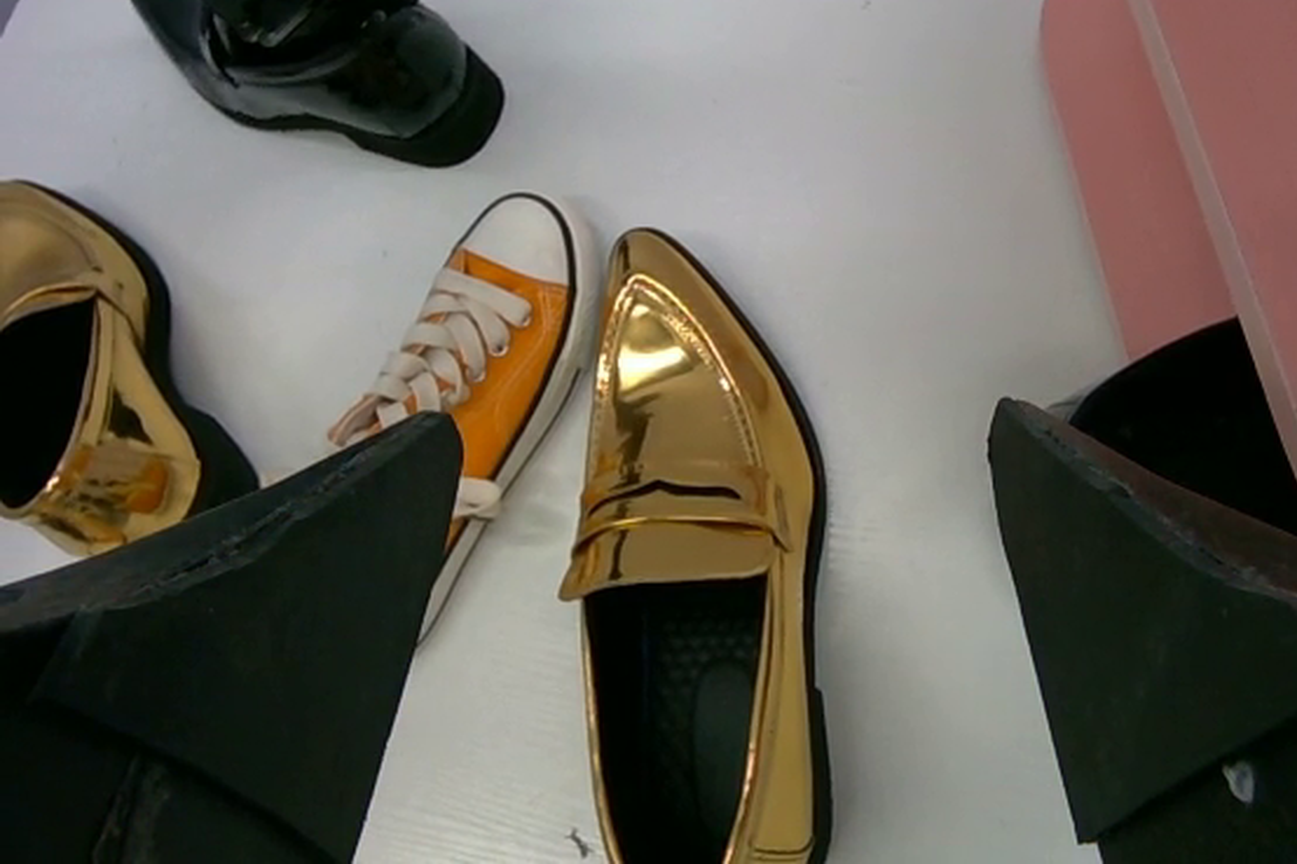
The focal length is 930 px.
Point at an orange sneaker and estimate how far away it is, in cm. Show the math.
Pixel: (492, 354)
Edges: (387, 358), (536, 446)
Size in pixels = √((536 - 387)² + (446 - 358)²) = 173 px
Physical size ≈ 8.1 cm
Distance = focal length × physical size / size in pixels = 930 × 8.1 / 173 = 43.5 cm
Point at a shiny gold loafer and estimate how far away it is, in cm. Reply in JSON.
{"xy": [698, 530], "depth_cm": 34.9}
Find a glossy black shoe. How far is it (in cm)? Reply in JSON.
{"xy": [387, 78], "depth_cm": 48.1}
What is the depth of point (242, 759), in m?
0.087
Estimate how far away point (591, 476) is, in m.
0.391
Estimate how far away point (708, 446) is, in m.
0.382
